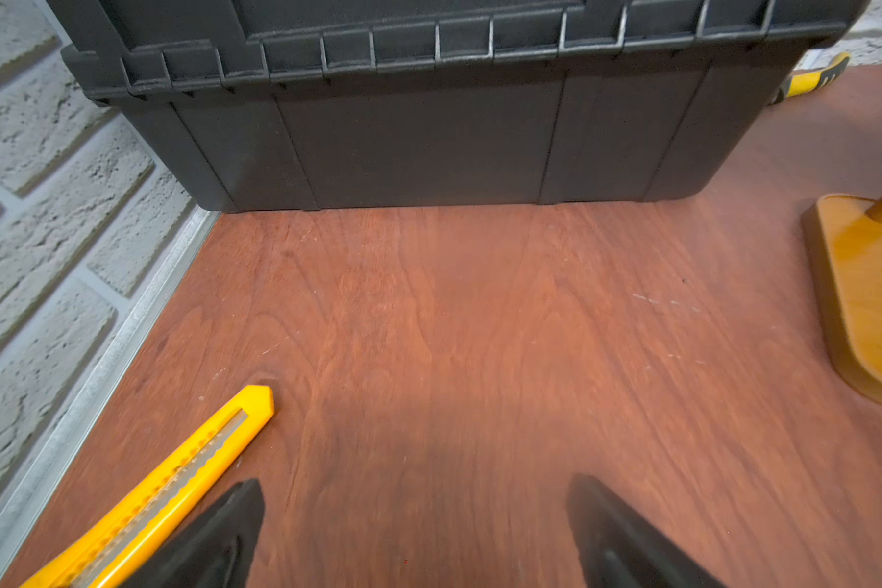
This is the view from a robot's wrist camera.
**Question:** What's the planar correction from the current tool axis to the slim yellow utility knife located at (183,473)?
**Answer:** 0.112 meters left, 0.051 meters down.

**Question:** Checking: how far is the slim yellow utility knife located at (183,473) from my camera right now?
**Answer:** Around 0.157 meters.

